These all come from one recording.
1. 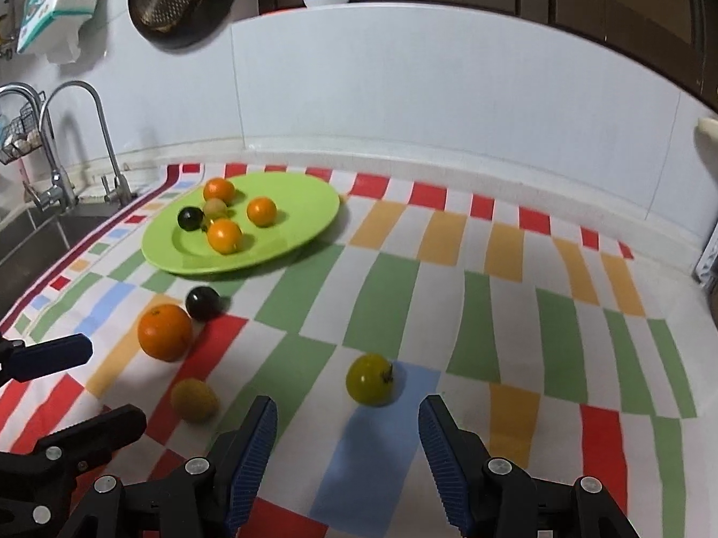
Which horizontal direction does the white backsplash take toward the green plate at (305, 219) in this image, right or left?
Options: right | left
left
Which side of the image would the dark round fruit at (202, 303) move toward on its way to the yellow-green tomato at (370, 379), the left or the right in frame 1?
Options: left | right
right
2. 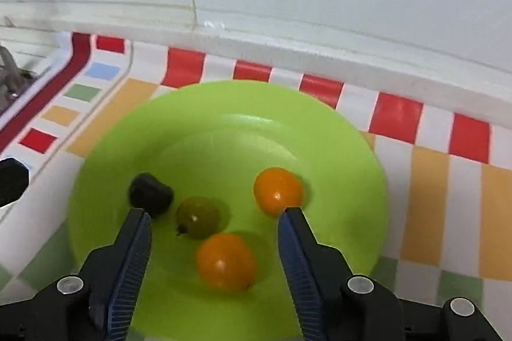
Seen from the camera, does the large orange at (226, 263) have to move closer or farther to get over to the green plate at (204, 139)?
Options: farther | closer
farther
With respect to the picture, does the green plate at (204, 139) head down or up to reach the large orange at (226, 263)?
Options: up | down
down
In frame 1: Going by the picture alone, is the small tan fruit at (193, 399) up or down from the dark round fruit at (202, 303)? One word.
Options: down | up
down
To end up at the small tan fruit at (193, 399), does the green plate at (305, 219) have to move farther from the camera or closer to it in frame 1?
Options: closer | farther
closer
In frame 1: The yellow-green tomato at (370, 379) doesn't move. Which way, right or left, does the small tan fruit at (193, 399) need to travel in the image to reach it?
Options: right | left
right
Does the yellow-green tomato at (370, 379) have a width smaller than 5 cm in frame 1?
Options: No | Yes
Yes
